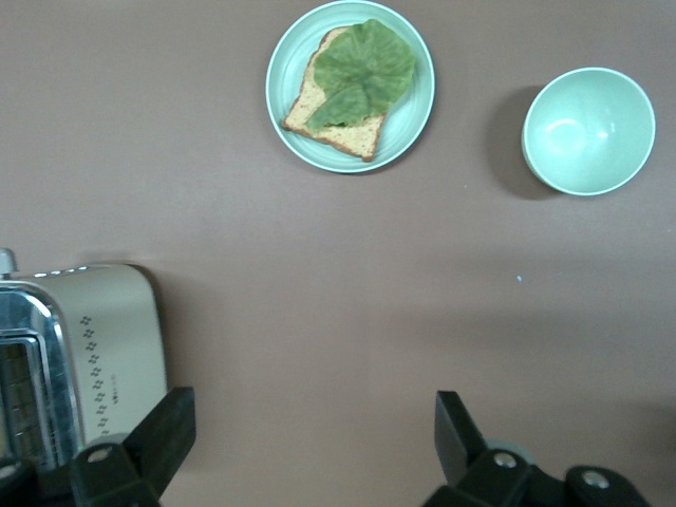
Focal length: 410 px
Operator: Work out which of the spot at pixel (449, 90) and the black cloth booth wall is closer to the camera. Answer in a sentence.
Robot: I can't see the black cloth booth wall here.
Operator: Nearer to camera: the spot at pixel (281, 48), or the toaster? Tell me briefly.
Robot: Looks like the toaster.
